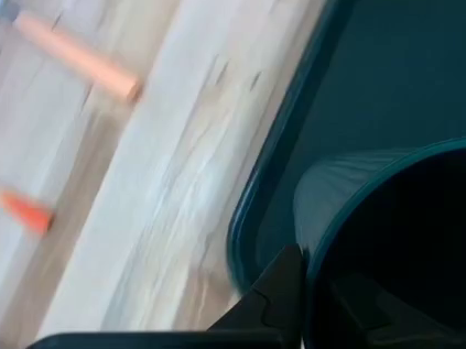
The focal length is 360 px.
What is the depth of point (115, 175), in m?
0.287
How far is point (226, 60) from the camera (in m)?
0.288
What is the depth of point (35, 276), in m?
0.285
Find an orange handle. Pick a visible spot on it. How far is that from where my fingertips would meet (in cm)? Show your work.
Where the fingertips would meet: at (304, 260), depth ≈ 11.0 cm
Orange handle: at (83, 58), depth ≈ 28.8 cm
Ahead = object depth - fingertip depth = 28.8 - 11.0 = 17.8 cm
Right of the fingertips ≈ -16.3 cm
Down from the fingertips ≈ -13.3 cm
Total distance = sqrt(ahead^2 + right^2 + down^2) = sqrt(17.8^2 + (-16.3)^2 + (-13.3)^2) = 27.6 cm
